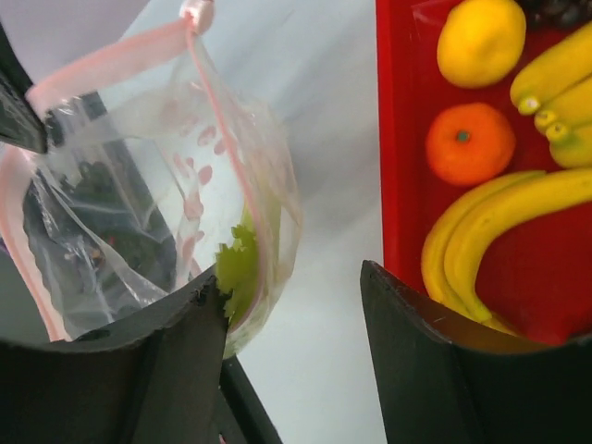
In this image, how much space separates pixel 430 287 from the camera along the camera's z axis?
1.017ft

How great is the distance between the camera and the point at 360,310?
1.279 feet

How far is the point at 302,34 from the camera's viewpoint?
0.458m

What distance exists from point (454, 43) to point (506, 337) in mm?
321

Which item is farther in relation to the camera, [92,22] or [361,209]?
[92,22]

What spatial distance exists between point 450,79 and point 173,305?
34.4 cm

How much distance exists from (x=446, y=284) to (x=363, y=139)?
0.614 feet

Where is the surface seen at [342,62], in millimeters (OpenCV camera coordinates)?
(51, -193, 429)

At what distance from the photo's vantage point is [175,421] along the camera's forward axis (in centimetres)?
8.0

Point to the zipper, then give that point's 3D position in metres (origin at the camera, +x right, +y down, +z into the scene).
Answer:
(112,57), at (-0.087, -0.077, 0.165)

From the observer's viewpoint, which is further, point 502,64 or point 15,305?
point 15,305

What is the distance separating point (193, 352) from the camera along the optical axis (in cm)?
9.3

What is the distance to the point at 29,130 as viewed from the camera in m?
0.166

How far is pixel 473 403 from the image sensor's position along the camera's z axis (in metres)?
0.058

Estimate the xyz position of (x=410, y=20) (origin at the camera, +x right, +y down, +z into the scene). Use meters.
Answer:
(0.116, -0.215, 0.378)

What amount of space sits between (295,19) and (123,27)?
37.4cm

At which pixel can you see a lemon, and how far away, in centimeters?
(481, 42), 30.6 centimeters

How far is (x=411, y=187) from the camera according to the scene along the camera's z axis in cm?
33.6

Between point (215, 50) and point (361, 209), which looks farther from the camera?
point (215, 50)
